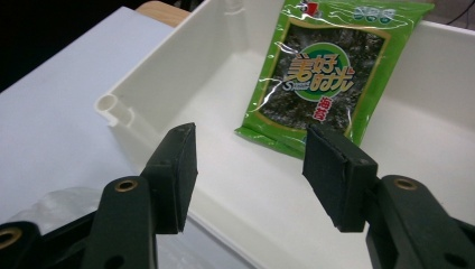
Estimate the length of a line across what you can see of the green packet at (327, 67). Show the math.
Physical size ~ 10.3 cm
Endpoints: (270, 46), (383, 88)
Size in the image = sqrt((383 - 270)**2 + (88 - 46)**2) = 121 px
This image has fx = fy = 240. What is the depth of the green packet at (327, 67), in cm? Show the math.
Distance = focal length * physical size / size in the image = 240 * 10.3 / 121 = 20.4 cm
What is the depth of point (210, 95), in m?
0.29
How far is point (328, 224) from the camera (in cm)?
19.6
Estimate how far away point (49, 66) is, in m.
0.37
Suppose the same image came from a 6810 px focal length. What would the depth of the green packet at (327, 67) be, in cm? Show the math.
Distance = focal length * physical size / size in the image = 6810 * 10.3 / 121 = 579.7 cm
